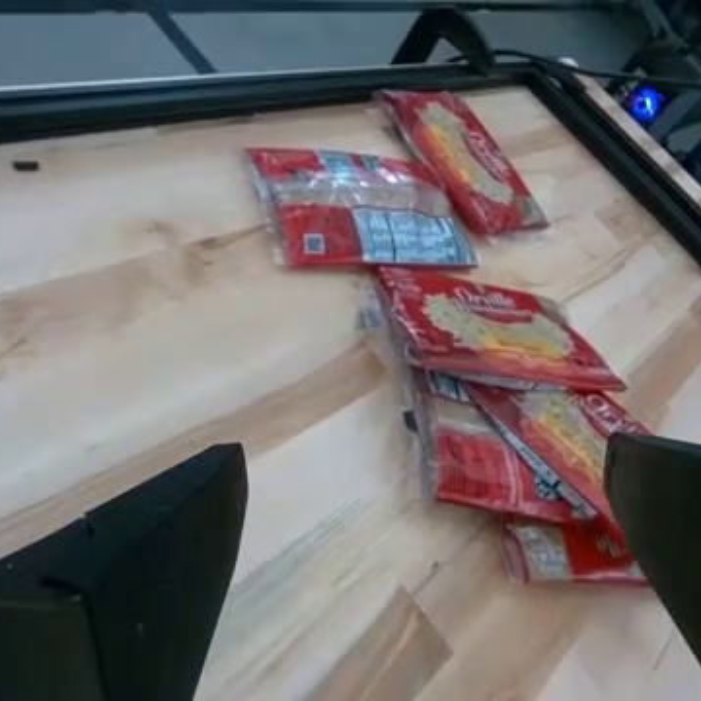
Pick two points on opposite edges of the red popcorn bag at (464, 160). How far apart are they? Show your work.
Real size ≈ 15.5 cm
Opposite edges: (414, 92), (515, 230)
Apparent size = √((515 - 414)² + (230 - 92)²) = 171 px
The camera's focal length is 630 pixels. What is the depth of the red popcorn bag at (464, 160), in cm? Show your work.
Depth = focal length · real size / apparent size = 630 · 15.5 / 171 = 57.1 cm
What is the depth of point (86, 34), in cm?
165.1
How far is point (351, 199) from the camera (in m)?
0.429
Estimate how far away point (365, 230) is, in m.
0.423
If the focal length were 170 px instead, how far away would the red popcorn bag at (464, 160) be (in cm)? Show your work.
Depth = focal length · real size / apparent size = 170 · 15.5 / 171 = 15.4 cm
